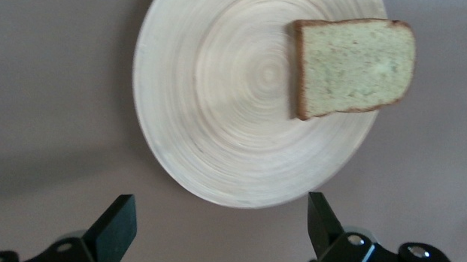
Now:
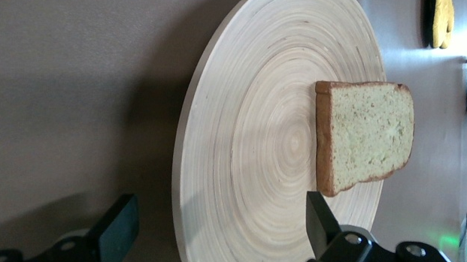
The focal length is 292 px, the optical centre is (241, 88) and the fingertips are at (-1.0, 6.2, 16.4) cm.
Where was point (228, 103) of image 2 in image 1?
[186, 41]
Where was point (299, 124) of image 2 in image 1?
[274, 58]
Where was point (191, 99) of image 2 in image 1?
[138, 40]
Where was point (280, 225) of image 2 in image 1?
[251, 135]
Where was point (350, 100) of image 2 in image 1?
[326, 38]
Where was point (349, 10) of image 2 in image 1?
out of view
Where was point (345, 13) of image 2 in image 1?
out of view
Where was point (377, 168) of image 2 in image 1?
[359, 101]
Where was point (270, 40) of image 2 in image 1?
out of view
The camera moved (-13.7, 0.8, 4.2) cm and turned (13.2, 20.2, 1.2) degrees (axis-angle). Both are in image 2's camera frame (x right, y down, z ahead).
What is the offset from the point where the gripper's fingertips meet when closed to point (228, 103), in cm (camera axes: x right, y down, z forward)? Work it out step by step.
Match in image 1: (186, 41)
Lens distortion: small
Corrected for the turn = (186, 41) rotated by (-13.2, -20.2, -1.2) degrees = (67, 110)
Disparity in x = 67 - 228 = -161 px
Pixels from centre = 67 - 241 = -174 px
Depth = (focal length * move right - pixels from centre * move ahead) / disparity = (292 * (-13.7) - (-174) * 4.2) / (-161) = (-4000.4 - (-730.8)) / (-161) = -3269.6 / (-161) = 20.3 cm
Right of the camera = (x - centre x) * depth / focal length = (228 - 241) * 20.3 / 292 = -0.9 cm
Down from the camera = (y - centre y) * depth / focal length = (103 - 88) * 20.3 / 292 = 1.0 cm
Offset = (right, down, depth) - fingertips = (-0.9, 1.0, 20.3) - (-1.0, 6.2, 16.4) = (0.1, -5.2, 3.9) cm
Is that point where the fingertips would close? no
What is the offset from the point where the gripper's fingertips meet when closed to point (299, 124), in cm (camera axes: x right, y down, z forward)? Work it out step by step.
Match in image 1: (274, 58)
Lens distortion: small
Corrected for the turn = (274, 58) rotated by (-13.2, -20.2, -1.2) degrees = (169, 127)
Disparity in x = 169 - 299 = -130 px
Pixels from centre = 169 - 241 = -72 px
Depth = (focal length * move right - pixels from centre * move ahead) / disparity = (292 * (-13.7) - (-72) * 4.2) / (-130) = (-4000.4 - (-302.4)) / (-130) = -3698 / (-130) = 28.4 cm
Right of the camera = (x - centre x) * depth / focal length = (299 - 241) * 28.4 / 292 = 5.6 cm
Down from the camera = (y - centre y) * depth / focal length = (124 - 88) * 28.4 / 292 = 3.5 cm
Offset = (right, down, depth) - fingertips = (5.6, 3.5, 28.4) - (-1.0, 6.2, 16.4) = (6.6, -2.7, 12.0) cm
Is that point where the fingertips would close? no
